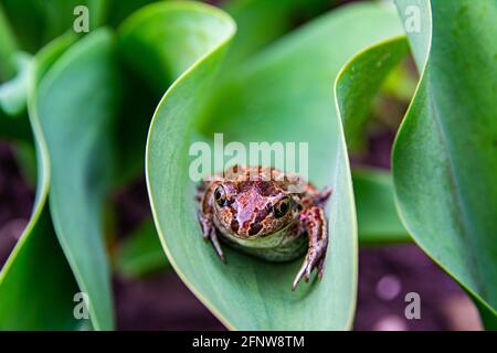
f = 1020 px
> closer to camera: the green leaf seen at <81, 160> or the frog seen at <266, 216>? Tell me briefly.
That would be the frog.
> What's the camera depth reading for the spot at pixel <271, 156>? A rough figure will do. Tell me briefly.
The camera is 30 cm from the spot at pixel <271, 156>.
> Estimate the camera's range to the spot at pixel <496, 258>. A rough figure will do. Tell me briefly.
Somewhere near 28 cm.
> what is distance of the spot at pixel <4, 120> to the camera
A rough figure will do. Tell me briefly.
32 cm.
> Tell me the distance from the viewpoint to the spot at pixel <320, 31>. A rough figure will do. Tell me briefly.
Somewhere near 34 cm.
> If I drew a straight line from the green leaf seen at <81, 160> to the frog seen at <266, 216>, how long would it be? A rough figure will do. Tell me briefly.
They're about 8 cm apart.
